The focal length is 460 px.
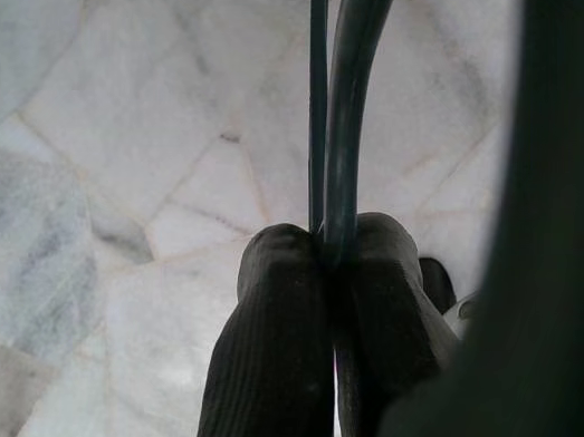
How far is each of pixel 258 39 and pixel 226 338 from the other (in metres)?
0.701

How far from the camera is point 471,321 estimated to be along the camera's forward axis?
79 millimetres

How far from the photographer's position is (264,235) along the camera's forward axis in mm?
86

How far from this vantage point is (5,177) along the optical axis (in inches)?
30.73

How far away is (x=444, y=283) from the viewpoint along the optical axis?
640 mm

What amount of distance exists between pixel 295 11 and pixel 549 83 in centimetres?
67.9

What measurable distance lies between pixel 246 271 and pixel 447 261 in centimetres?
60.7

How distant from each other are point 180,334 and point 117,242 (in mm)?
183

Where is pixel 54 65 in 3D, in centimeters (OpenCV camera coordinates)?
(-41.4, -26.7, 77.1)

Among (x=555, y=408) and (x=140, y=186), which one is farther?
(x=140, y=186)

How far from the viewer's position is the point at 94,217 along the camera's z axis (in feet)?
2.444

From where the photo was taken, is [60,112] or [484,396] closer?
[484,396]

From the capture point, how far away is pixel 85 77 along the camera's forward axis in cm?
75.7

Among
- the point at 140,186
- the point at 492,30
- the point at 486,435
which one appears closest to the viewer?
the point at 486,435

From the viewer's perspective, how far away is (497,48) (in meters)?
0.642

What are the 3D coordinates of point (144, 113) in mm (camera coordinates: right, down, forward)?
(-243, -172, 732)

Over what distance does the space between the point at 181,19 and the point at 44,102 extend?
28.2 centimetres

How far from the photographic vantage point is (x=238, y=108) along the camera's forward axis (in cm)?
70.2

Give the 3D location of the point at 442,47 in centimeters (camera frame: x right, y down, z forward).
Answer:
(21.8, -24.9, 65.3)

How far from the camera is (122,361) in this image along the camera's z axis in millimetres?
732

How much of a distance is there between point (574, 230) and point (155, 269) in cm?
70.5

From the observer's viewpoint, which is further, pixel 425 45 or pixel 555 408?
pixel 425 45

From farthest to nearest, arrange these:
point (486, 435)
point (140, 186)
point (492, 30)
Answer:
point (140, 186)
point (492, 30)
point (486, 435)
